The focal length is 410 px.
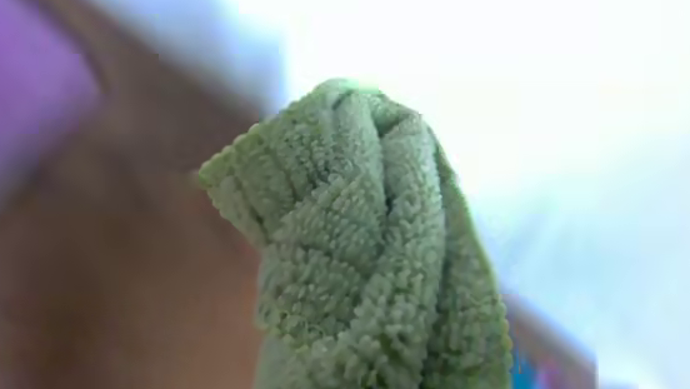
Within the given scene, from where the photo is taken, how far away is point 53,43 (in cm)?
27.6

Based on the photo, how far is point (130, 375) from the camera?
0.868 ft

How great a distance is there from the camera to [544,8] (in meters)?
0.31

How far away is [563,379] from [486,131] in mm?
682

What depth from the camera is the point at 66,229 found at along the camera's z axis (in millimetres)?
258

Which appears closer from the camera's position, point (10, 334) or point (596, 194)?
point (10, 334)

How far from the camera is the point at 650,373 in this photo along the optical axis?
2.660 feet

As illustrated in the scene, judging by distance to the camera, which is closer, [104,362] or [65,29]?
[104,362]

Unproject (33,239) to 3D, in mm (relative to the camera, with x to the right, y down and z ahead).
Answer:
(-184, 27, 245)

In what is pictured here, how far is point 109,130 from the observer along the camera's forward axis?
29.0 cm

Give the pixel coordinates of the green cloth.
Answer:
(359, 262)

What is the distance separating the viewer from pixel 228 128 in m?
0.36

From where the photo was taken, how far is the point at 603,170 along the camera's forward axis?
16.74 inches

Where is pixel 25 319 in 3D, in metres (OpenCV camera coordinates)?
(-0.181, 0.071, 0.234)

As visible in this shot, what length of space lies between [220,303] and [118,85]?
179 millimetres

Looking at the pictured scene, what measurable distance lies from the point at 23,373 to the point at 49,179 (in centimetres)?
11.2

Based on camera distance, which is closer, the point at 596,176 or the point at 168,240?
the point at 168,240

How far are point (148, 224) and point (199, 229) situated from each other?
0.127ft
